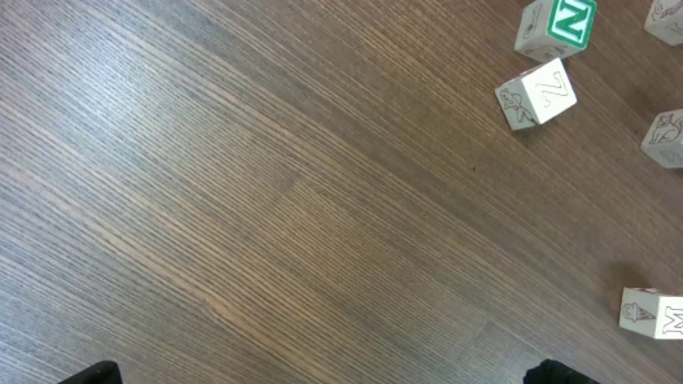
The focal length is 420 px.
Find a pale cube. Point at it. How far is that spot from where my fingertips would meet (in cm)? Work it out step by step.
Where the fingertips would meet: at (327, 383), depth ≈ 9.5 cm
Pale cube: at (657, 313), depth ≈ 28.4 cm
Forward = object depth − fingertip depth = 28.4 − 9.5 = 18.9 cm
Right of the fingertips ≈ 22.3 cm
Down from the fingertips ≈ 2.0 cm
Distance = √(forward² + right² + down²) = √(18.9² + 22.3² + 2.0²) = 29.3 cm
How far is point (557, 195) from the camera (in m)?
0.293
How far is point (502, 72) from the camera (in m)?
0.277
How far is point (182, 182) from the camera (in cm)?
24.1
